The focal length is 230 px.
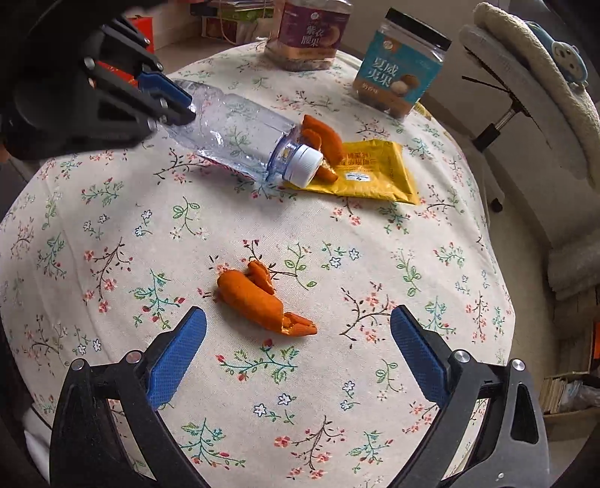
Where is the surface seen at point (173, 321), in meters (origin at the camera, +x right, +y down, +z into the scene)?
(-0.085, 0.051, 0.133)

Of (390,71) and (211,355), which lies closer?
(211,355)

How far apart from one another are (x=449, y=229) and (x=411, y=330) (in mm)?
196

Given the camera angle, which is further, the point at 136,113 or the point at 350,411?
the point at 350,411

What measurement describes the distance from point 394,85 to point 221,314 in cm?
32.4

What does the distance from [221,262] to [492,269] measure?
309 millimetres

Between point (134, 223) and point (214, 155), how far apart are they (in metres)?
0.084

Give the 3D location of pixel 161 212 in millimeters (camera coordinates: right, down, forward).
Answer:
(-109, -26, 157)

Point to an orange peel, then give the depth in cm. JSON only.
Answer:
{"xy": [263, 297], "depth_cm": 13.4}

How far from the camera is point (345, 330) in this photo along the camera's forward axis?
0.520ft

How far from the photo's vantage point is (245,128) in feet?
0.504

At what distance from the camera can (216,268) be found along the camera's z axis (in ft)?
0.505

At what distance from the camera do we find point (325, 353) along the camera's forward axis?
0.149 m

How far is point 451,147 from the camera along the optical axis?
29.5cm

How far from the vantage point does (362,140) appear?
236 mm

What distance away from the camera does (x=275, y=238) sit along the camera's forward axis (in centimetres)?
17.3

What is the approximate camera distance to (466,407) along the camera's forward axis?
41 mm
